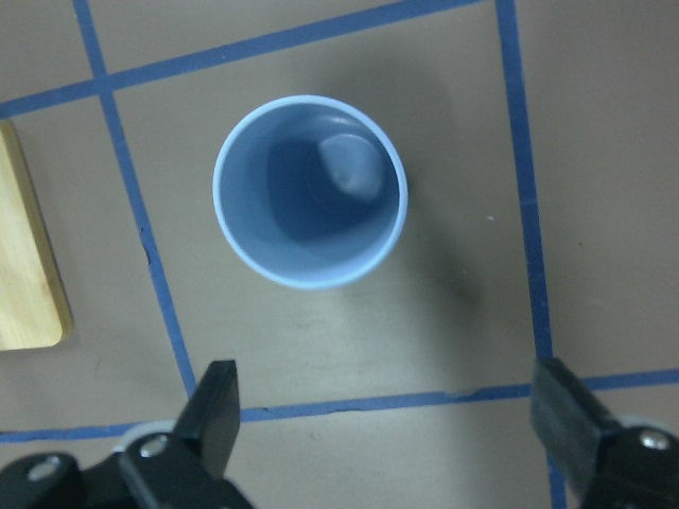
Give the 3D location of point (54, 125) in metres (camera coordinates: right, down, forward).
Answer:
(-0.189, -0.082, 0.318)

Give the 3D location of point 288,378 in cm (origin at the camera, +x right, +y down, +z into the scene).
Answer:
(-4.1, 8.5, 33.8)

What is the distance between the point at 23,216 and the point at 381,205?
0.24 meters

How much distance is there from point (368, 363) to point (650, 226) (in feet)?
0.61

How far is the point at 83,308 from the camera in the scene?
34.9 cm

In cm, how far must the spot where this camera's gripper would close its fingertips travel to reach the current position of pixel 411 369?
17.0

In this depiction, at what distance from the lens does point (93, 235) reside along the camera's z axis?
33.4cm

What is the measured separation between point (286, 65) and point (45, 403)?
12.16 inches

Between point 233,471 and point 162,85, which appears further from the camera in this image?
point 233,471

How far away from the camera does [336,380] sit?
33.3cm

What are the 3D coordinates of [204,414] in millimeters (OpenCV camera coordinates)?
(-33, 37, 114)

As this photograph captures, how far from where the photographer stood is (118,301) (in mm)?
344

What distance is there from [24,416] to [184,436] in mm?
357

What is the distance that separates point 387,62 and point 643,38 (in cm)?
13.3

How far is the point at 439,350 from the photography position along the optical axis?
0.32 m

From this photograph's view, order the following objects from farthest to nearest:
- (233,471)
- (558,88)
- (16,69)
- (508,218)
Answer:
1. (233,471)
2. (16,69)
3. (508,218)
4. (558,88)

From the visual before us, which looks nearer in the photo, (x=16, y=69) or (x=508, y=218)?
(x=508, y=218)

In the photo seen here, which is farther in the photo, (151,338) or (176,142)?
(151,338)

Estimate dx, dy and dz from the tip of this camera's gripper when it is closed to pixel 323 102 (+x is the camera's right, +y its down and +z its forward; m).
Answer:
(-0.022, -0.102, 0.049)

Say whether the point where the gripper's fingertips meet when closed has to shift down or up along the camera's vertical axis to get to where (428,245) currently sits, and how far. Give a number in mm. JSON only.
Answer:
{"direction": "up", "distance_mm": 43}

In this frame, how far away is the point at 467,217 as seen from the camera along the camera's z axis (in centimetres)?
29.3

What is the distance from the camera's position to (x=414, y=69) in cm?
27.7

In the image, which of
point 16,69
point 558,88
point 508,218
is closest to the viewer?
point 558,88

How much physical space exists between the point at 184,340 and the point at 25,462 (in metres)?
0.26

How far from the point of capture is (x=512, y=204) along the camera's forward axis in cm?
28.7

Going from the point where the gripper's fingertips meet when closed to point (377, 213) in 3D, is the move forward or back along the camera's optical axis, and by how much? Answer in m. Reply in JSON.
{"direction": "forward", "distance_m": 0.136}

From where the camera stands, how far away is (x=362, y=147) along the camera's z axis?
0.29 meters
